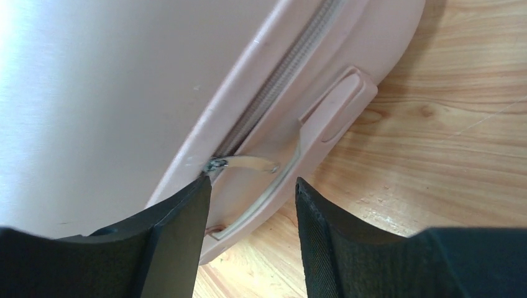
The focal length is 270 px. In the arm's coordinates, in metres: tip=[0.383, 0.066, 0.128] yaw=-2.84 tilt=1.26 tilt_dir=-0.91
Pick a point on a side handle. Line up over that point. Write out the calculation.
Side handle: pixel (329, 105)
Where the gripper would land: (350, 192)
Offset right in the picture ≈ 0.035 m (measured in the arm's xy plane; from this camera angle, the point appears left of the landing spot)
Offset up in the picture ≈ 0.044 m
Picture right, in the arm's axes = (cos(yaw), sin(yaw)) = (cos(-2.84), sin(-2.84)) = (-0.955, -0.297)
Picture up, in the arm's axes = (-sin(yaw), cos(yaw)) = (0.297, -0.955)
Move = offset right * picture right + offset up * picture up = 0.035 * (-0.955, -0.297) + 0.044 * (0.297, -0.955) = (-0.020, -0.052) m
New position = tip + move = (0.383, 0.066) + (-0.020, -0.052) = (0.363, 0.014) m
Length of the move = sqrt((-0.020)^2 + (-0.052)^2) = 0.056 m
Lined up to begin with (within 0.02 m)? 0.056 >= 0.02, so no
